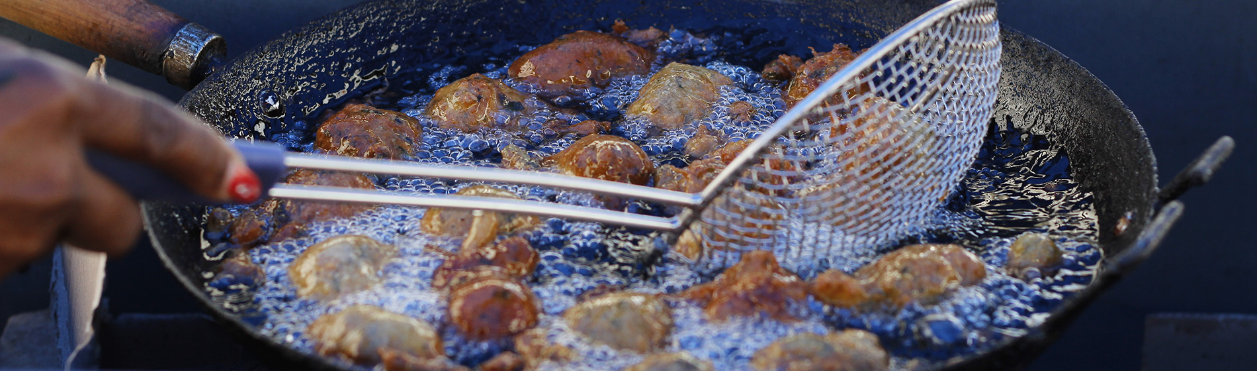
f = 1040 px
Question: what is distance of the golden brown fritter at (902, 278) to the camera
1: 91.4 centimetres
2: 135.9 centimetres
3: 61.4 centimetres
4: 41.3 centimetres
Answer: 4: 41.3 centimetres

Question: From this vantage point, how far off is the point at (973, 97)?
1: 9.6 centimetres
2: 28.2 centimetres
3: 16.4 centimetres
4: 48.3 centimetres
Answer: 4: 48.3 centimetres

Question: is the camera less than 20 centimetres away from the point at (33, 142)
1: No
2: Yes
Answer: 1: No

Question: How much distance lies between the golden brown fritter at (902, 278) and the point at (484, 254), point to point?
1: 17.3 centimetres
2: 25.4 centimetres
Answer: 1: 17.3 centimetres

Question: How far away does the point at (484, 254) sit from the point where this was shot?
1: 44.1 centimetres
2: 79.2 centimetres
Answer: 1: 44.1 centimetres

Question: What distance separates the point at (997, 203) from the camera?
1: 49.3 centimetres
2: 12.9 centimetres
3: 20.1 centimetres
4: 31.5 centimetres
Answer: 1: 49.3 centimetres

